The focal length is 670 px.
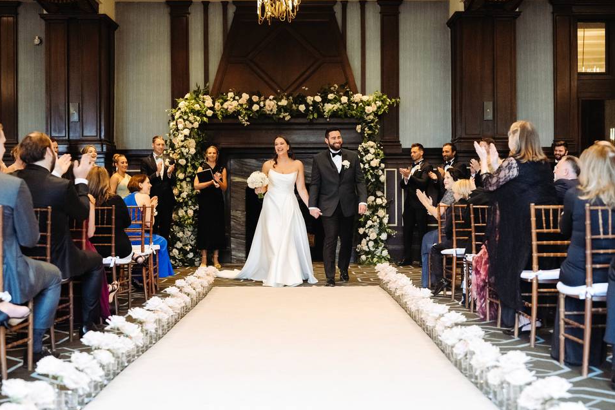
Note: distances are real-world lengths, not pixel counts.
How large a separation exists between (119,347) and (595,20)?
10046 mm

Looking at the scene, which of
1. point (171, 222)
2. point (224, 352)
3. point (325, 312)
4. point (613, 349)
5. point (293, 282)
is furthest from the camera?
point (171, 222)

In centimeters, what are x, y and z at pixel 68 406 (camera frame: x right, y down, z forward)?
(-116, 97, 325)

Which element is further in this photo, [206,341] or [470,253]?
[470,253]

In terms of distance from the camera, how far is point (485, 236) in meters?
5.84

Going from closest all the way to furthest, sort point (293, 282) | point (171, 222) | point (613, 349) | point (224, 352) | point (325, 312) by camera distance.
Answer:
point (613, 349), point (224, 352), point (325, 312), point (293, 282), point (171, 222)

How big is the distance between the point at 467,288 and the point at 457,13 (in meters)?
5.62

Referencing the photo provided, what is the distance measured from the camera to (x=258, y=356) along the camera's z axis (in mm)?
4511

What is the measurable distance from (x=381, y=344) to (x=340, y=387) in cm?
119

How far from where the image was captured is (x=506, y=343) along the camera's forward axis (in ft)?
16.3

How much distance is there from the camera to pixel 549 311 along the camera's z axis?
19.1 ft

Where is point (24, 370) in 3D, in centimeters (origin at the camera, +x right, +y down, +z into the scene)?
(-177, 104, 419)

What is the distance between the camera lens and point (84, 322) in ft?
17.2

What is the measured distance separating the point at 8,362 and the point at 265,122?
6.95 metres

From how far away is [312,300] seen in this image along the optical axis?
7.05 metres

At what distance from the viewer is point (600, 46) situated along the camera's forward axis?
442 inches

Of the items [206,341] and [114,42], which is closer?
[206,341]

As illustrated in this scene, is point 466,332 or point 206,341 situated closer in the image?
point 466,332

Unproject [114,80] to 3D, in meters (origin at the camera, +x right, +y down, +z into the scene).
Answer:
(-3.18, -2.06, 11.08)

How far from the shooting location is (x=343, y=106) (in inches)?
417

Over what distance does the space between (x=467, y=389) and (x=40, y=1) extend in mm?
8694

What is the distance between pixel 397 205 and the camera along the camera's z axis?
11.0 m

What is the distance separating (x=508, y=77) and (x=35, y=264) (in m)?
8.46
